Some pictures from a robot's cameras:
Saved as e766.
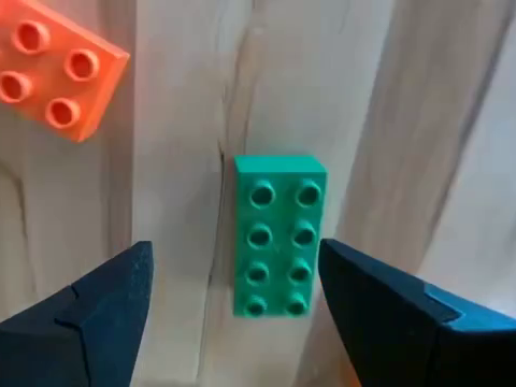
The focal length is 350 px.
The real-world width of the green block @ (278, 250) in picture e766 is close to 0.031 m.
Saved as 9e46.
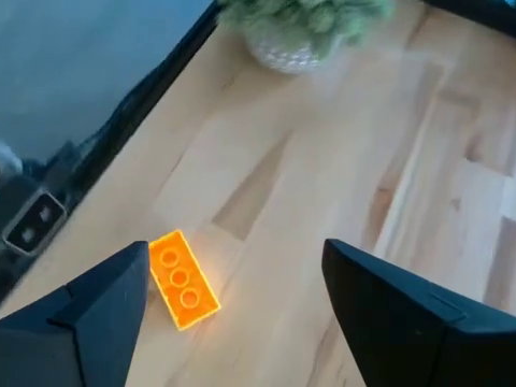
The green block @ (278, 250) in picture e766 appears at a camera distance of 0.133 m.
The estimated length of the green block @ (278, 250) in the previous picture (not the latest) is 0.066 m.
